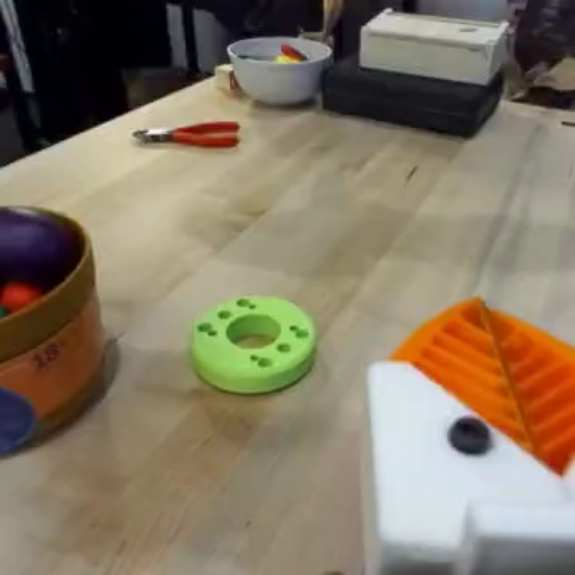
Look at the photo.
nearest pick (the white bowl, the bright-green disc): The bright-green disc
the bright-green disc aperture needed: 8.5 centimetres
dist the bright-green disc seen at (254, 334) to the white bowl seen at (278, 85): 50.4 centimetres
